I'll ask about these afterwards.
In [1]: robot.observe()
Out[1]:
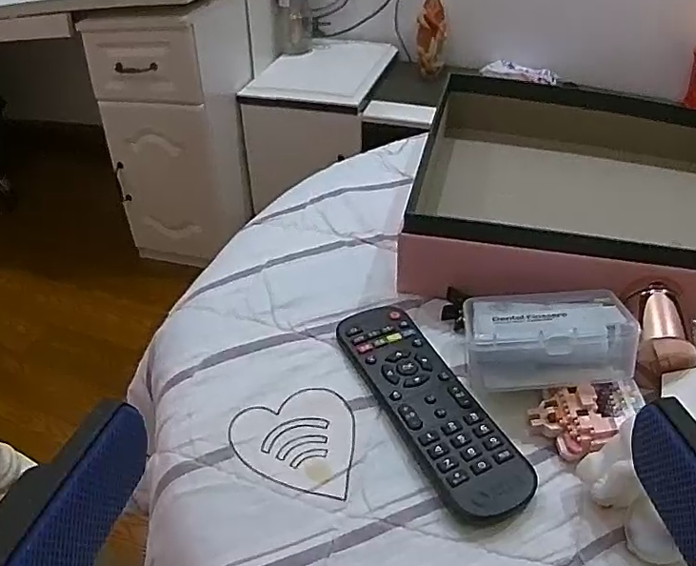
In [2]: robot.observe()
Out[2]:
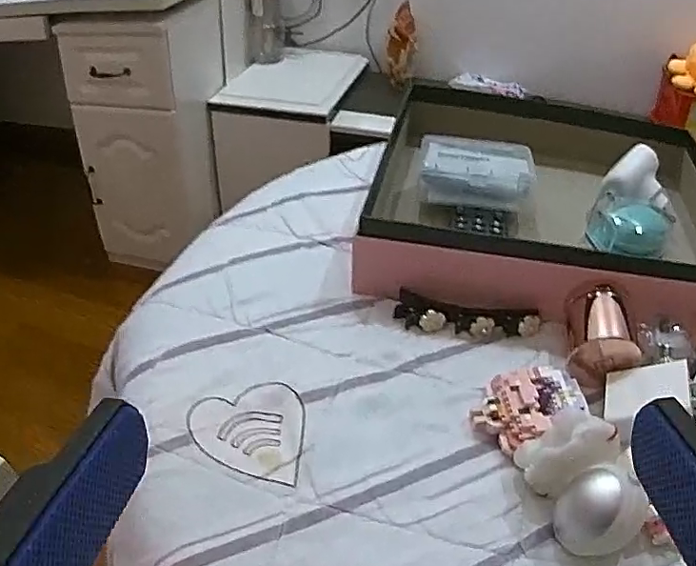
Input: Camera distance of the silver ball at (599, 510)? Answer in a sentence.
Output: From the look of it, the silver ball at (599, 510) is 0.229 metres from the camera.
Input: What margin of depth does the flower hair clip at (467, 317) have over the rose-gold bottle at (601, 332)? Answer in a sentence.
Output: The front-to-back separation from the rose-gold bottle at (601, 332) back to the flower hair clip at (467, 317) is 0.048 metres.
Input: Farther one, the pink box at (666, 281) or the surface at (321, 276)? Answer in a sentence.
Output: Measured from the camera, the farther of the pink box at (666, 281) and the surface at (321, 276) is the surface at (321, 276).
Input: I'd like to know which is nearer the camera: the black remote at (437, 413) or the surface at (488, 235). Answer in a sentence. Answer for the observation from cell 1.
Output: When the black remote at (437, 413) and the surface at (488, 235) are compared by distance to the camera, the closer is the black remote at (437, 413).
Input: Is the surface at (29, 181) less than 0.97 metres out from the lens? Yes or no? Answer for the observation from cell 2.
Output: no
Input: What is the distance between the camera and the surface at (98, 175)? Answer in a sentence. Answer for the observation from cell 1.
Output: The surface at (98, 175) has a depth from the camera of 1.876 metres.
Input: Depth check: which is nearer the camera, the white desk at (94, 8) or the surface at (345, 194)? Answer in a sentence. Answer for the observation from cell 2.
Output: Of the surface at (345, 194) and the white desk at (94, 8), the one nearer the lens is the surface at (345, 194).
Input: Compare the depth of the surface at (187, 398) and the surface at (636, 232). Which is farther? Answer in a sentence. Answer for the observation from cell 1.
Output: Between the surface at (187, 398) and the surface at (636, 232), the object deeper in the scene is the surface at (636, 232).
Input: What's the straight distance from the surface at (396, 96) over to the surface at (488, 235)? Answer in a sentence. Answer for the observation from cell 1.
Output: The Euclidean distance from the surface at (396, 96) to the surface at (488, 235) measures 1.091 metres.
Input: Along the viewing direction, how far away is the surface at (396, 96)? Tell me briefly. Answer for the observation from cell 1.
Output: The surface at (396, 96) sits 1.343 metres from the camera.
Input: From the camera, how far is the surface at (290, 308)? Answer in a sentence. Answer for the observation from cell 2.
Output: The surface at (290, 308) appears at a camera distance of 0.376 metres.
